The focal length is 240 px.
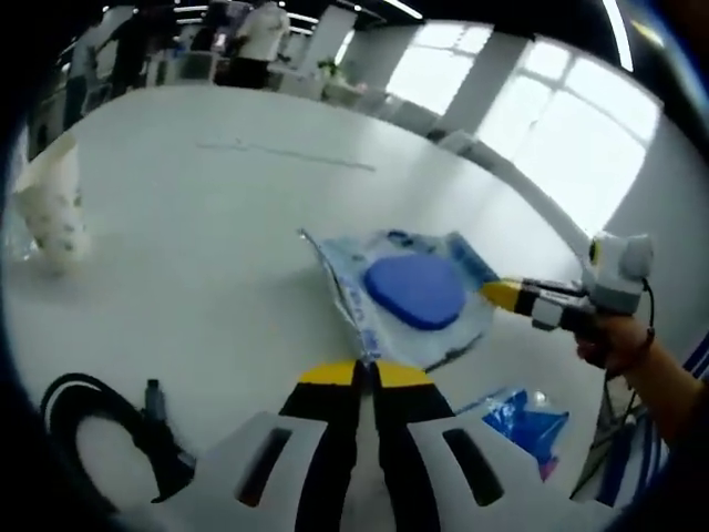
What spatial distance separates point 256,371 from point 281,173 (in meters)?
0.23

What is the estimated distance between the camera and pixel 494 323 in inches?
8.66

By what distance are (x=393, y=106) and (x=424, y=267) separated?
7.540 ft

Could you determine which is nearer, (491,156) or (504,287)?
(504,287)

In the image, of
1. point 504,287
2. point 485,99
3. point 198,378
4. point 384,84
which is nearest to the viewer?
point 198,378

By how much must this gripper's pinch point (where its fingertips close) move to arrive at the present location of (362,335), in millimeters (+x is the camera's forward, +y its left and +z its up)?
(6, -2, 8)

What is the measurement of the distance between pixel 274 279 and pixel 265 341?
47mm

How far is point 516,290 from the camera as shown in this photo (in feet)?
0.64

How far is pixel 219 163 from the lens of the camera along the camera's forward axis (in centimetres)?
22.2

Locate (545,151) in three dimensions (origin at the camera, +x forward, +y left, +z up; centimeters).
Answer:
(158.8, -175.2, 105.4)

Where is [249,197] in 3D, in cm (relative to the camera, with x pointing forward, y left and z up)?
(20.2, 11.0, 6.0)

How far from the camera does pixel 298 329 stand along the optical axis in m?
0.14

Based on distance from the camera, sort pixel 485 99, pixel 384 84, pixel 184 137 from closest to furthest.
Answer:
pixel 184 137
pixel 485 99
pixel 384 84

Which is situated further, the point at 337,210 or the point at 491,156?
the point at 491,156

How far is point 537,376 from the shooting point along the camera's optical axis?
7.33 inches

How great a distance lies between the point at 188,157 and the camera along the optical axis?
0.679ft

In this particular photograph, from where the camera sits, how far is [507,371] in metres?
0.18

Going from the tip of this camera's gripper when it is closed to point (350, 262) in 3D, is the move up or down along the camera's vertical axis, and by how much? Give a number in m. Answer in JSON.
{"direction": "up", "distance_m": 0.049}

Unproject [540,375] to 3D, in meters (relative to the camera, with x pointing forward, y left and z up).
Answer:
(0.189, -0.200, -0.131)

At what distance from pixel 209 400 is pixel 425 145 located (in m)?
1.00

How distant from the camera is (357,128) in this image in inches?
23.55

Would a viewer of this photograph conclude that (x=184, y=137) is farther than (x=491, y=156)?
No

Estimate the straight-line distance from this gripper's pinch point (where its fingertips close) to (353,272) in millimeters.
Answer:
65

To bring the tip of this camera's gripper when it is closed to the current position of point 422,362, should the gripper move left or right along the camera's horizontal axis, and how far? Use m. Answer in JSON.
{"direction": "right", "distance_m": 0.042}

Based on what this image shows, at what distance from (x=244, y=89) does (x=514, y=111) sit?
101.59 inches

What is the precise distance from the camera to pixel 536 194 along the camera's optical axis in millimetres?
1735

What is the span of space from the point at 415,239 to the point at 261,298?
16.8 centimetres
